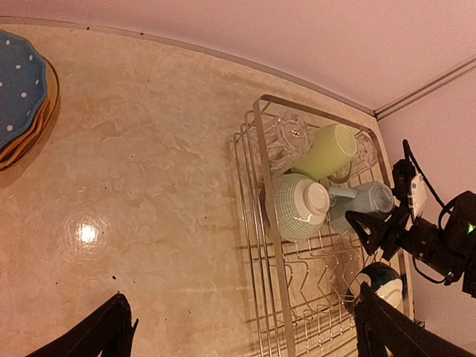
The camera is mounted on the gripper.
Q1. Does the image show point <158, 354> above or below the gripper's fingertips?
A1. Below.

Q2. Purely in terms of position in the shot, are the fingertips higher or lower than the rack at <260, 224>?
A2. Lower.

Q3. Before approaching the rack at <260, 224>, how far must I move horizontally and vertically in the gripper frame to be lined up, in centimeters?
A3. Right: 3.5 cm / down: 15.6 cm.

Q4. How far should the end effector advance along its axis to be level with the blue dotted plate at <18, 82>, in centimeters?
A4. 18.8 cm.

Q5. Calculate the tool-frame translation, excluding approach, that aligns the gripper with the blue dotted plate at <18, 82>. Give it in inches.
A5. Left: 10.3 in / up: 3.7 in.

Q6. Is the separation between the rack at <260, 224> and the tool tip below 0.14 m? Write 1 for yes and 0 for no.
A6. 0

